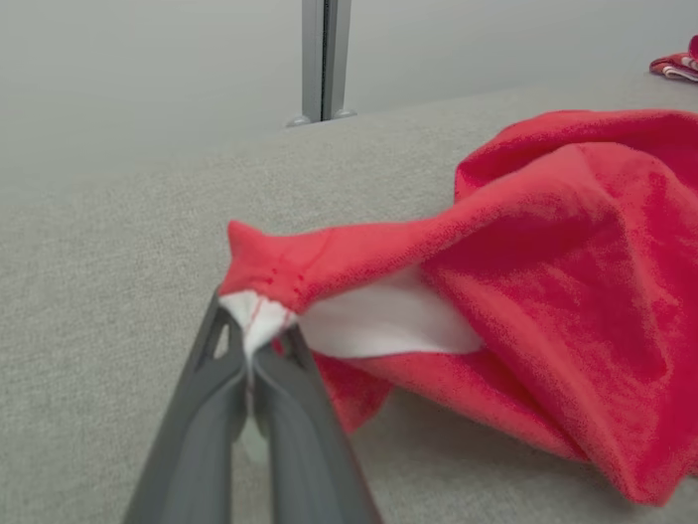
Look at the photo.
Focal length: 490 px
Input: Checking: how far is the point at <416, 422> from the garment seen at <621, 296> in cm? Round it.
Output: 8 centimetres.
Input: Checking: how far is the point at <576, 1> from the point at <273, 142> in cm? Round it.
Output: 62 centimetres.
Input: Checking: how far is the point at <399, 393> from the point at <181, 207> in cm? Round it.
Output: 17 centimetres.
Input: Checking: how far is the point at <280, 182> from the point at <650, 343> in cm? Round it.
Output: 20 centimetres.
Input: Note to self: check how much farther the point at <181, 207> is from the camera than the garment seen at <621, 296>. Report lengths in cm. Round it.
Output: 11 centimetres.
Input: distance camera the point at <399, 393>
Report lengths in cm. Round it.
Output: 19 centimetres.
Input: Find the depth of the point at <650, 343>. Report lengths in cm. Round it.
Output: 17 centimetres.
